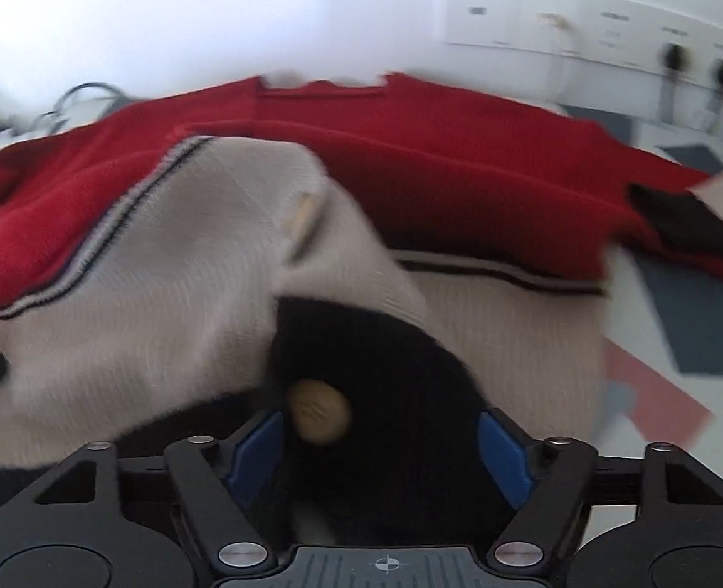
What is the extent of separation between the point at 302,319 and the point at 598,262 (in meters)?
0.180

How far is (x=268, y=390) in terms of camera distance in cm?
14.3

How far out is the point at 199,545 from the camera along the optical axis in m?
0.058

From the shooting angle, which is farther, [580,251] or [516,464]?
[580,251]

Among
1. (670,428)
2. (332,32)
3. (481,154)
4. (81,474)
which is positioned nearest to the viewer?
(81,474)

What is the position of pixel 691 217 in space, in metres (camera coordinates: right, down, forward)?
(0.239, -0.057, 0.273)

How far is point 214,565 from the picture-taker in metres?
0.052

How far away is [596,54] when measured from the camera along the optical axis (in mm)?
448

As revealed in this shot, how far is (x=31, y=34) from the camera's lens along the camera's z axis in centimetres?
46.9

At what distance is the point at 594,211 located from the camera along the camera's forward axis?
0.242 meters

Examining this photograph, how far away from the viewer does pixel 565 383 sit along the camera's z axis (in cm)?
20.7

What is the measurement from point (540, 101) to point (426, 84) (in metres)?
0.148

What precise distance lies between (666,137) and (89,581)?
24.40 inches

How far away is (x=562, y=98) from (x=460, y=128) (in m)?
0.199

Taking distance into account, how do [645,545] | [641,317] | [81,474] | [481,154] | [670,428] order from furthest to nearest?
[481,154] → [641,317] → [670,428] → [81,474] → [645,545]

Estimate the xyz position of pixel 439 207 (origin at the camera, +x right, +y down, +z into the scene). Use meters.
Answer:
(0.045, -0.050, 0.262)

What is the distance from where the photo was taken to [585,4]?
411 millimetres

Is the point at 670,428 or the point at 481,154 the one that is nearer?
the point at 670,428

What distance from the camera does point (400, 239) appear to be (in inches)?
10.74

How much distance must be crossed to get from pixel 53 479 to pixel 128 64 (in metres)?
0.634

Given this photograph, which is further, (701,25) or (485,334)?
(701,25)

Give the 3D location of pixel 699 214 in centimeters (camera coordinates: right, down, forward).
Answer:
(24.9, -6.1, 27.4)

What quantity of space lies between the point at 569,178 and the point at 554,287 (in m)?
0.152
